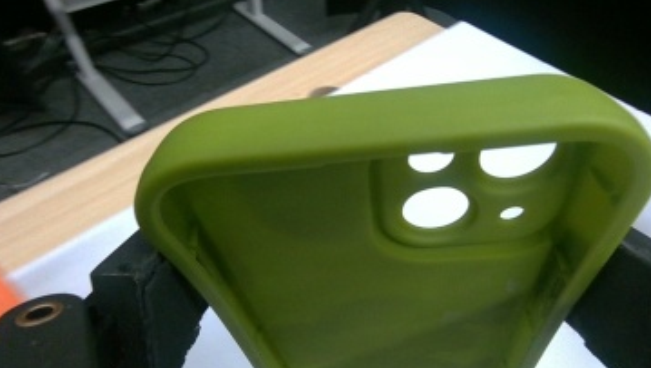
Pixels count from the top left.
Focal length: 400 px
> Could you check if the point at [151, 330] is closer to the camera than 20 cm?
Yes.
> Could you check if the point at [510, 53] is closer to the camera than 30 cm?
No.
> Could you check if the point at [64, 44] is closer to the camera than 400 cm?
Yes.
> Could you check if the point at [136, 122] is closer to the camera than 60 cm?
No.
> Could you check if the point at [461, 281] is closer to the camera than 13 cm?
Yes.
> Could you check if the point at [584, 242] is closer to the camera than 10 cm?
Yes.
